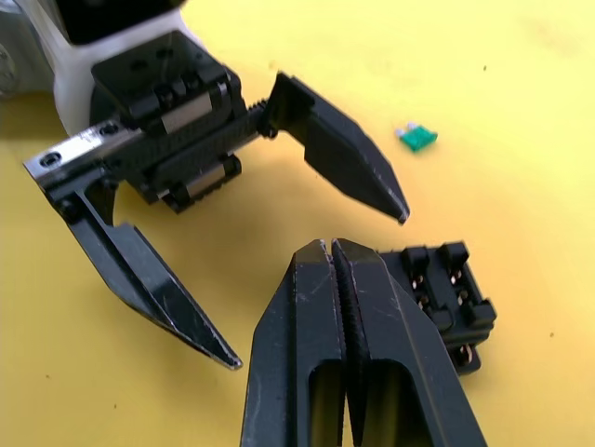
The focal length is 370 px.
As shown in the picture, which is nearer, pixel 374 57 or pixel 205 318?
pixel 205 318

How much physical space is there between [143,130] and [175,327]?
0.065 meters

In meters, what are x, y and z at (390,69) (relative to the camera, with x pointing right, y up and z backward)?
(0.061, 0.100, -0.238)

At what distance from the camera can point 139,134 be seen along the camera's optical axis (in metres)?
0.120

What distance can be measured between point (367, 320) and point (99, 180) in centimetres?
9.8

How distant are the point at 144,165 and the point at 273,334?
0.092 meters

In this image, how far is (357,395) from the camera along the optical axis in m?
0.063

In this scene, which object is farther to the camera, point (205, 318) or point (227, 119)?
point (227, 119)

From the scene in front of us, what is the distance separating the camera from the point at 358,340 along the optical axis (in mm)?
61

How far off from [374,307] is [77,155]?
0.101m

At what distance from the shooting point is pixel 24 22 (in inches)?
5.92

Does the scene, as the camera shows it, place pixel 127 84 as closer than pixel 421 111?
Yes

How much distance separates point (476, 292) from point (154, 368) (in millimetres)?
114

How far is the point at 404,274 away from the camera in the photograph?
135 mm

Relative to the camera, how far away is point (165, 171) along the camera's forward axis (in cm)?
13.7

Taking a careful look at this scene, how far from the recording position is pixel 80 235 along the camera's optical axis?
0.366 ft

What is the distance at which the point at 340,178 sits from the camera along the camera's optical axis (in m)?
0.146

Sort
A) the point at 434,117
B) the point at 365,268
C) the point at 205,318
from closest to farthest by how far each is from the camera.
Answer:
the point at 365,268 → the point at 205,318 → the point at 434,117

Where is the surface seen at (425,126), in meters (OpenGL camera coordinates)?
(0.074, 0.055, -0.208)

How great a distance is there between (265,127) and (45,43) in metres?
0.088

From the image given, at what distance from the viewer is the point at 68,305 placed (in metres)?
0.135

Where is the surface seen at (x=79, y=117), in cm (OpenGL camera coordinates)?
(-8.3, 4.0, -13.9)

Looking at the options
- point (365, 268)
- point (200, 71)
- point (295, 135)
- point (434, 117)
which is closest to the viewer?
point (365, 268)
